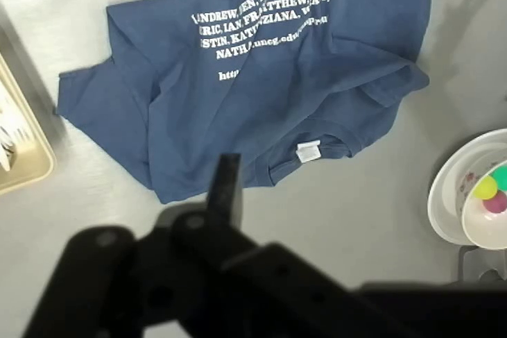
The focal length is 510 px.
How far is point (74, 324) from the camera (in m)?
0.09
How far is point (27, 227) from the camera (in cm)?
71.6
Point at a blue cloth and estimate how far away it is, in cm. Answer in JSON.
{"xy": [259, 66], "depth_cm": 66.2}
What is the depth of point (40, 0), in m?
0.59
